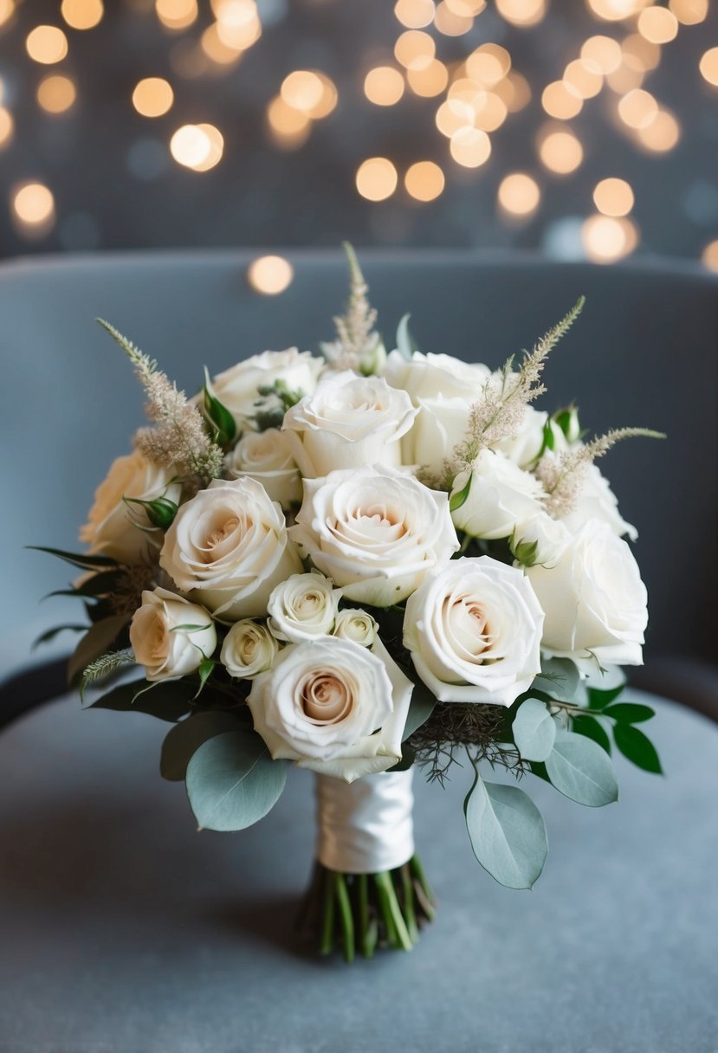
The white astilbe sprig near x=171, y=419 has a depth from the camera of 697 mm.
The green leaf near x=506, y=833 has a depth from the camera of 676 mm.
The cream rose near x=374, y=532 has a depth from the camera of 645 mm.
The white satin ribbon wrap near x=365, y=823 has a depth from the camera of 763 mm.
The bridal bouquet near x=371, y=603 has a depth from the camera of 662 mm.
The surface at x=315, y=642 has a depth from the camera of 635 mm.
